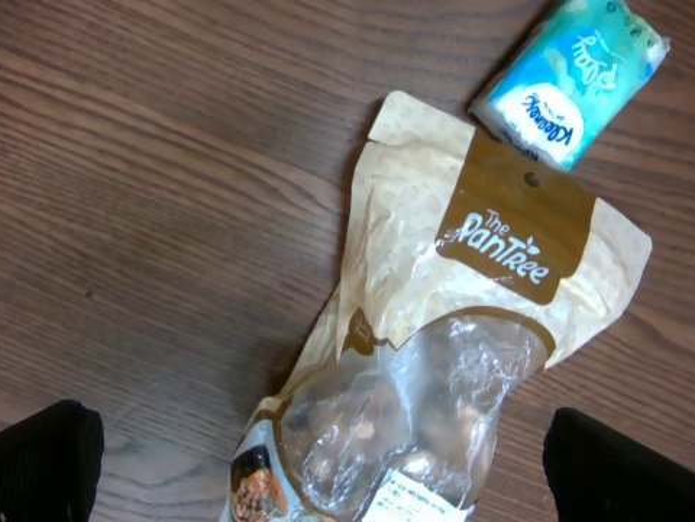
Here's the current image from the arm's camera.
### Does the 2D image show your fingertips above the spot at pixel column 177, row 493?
yes

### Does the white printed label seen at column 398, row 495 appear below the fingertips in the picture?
yes

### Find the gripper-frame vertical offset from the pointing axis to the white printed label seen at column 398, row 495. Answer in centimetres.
down by 11.8

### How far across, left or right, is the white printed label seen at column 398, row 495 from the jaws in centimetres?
right by 3.7

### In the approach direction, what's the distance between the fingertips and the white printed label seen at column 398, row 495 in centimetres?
7.5

